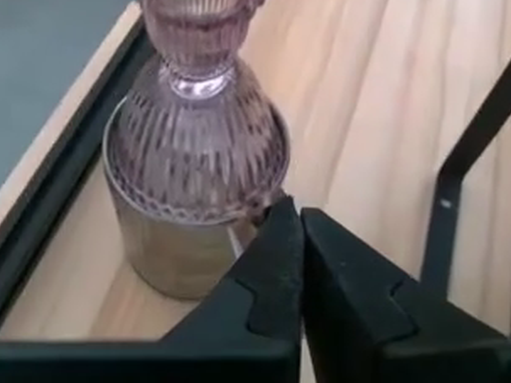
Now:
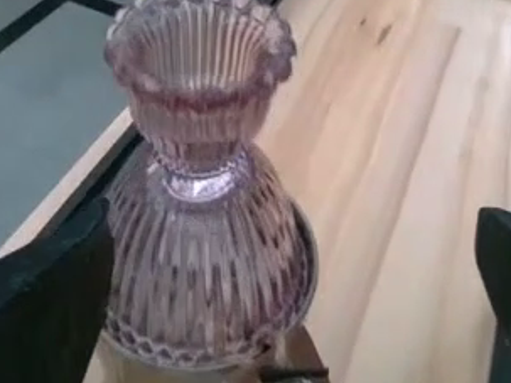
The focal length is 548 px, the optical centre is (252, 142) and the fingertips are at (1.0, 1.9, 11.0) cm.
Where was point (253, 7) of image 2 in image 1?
out of view
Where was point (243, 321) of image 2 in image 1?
[238, 188]
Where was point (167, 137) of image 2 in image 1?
[180, 50]
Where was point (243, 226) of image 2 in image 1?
[235, 117]
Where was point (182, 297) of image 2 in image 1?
[193, 173]
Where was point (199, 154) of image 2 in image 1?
[203, 62]
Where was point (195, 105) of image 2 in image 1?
[201, 26]
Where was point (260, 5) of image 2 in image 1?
out of view
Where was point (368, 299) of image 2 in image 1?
[332, 175]
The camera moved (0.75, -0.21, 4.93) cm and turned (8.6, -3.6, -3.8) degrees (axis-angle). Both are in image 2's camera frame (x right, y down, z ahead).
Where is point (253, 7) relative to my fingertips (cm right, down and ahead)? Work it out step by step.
Same point in image 1: out of view, so can't triangulate
Estimated depth ≈ 11.9 cm
Right of the camera = (x - centre x) · depth / focal length = (253 - 252) · 11.9 / 548 = 0.0 cm
Down from the camera = (y - centre y) · depth / focal length = (7 - 142) · 11.9 / 548 = -2.9 cm
Offset = (right, down, depth) - fingertips = (0.0, -2.9, 11.9) - (1.0, 1.9, 11.0) = (-1.0, -4.8, 0.9) cm
Between the fingers? no
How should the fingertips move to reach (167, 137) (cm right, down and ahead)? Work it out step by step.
Same point in image 1: (180, 50)
Lens distortion: small
Corrected for the turn = (180, 50) rotated by (-8.6, 3.6, 3.8) degrees = (219, 130)
Disparity in x = 219 - 167 = 52 px
Pixels from centre = 219 - 252 = -33 px
Depth = (focal length · move right - pixels from centre · move ahead) / disparity = (548 · 0.75 - (-33) · 4.93) / 52 = (411 - (-162.69)) / 52 = 573.69 / 52 = 11.0 cm
Right of the camera = (x - centre x) · depth / focal length = (167 - 252) · 11.0 / 548 = -1.7 cm
Down from the camera = (y - centre y) · depth / focal length = (137 - 142) · 11.0 / 548 = -0.1 cm
Offset = (right, down, depth) - fingertips = (-1.7, -0.1, 11.0) - (1.0, 1.9, 11.0) = (-2.7, -2.0, 0.0) cm
Between the fingers? no
